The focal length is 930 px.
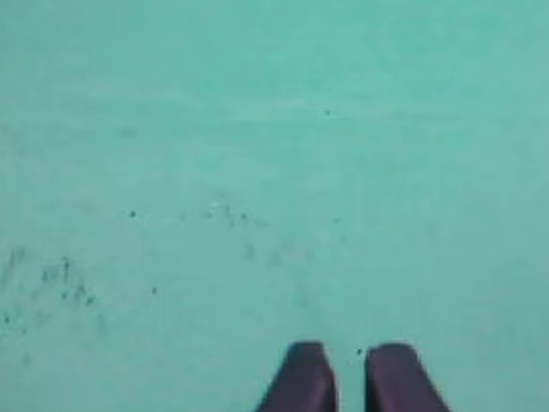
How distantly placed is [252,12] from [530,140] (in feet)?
0.544

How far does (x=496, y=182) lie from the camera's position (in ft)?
1.097

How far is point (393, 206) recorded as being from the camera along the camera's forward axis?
1.093ft

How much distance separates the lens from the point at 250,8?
456mm

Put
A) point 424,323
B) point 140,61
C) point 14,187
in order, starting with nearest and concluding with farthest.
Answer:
1. point 424,323
2. point 14,187
3. point 140,61

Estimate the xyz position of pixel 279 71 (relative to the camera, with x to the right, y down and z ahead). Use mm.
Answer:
(2, -59, 410)

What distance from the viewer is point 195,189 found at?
1.173 ft

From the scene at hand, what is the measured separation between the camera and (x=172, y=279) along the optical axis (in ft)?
1.063

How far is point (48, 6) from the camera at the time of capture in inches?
19.18

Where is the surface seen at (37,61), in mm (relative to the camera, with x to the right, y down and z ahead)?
(-111, -68, 447)

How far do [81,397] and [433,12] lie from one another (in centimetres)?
24.2

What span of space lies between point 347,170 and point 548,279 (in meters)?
0.090

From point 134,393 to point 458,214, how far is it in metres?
0.123

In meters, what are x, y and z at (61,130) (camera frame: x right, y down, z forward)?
(-0.089, -0.032, 0.401)

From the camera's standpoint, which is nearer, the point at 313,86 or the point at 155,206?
the point at 155,206

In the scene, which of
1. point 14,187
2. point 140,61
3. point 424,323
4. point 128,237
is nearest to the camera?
point 424,323

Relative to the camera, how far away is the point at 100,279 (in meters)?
0.330

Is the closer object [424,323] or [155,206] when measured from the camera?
[424,323]

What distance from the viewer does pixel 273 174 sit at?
14.07 inches

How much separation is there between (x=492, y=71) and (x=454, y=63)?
1.8 cm

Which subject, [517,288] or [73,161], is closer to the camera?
[517,288]

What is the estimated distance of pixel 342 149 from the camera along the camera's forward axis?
1.187ft
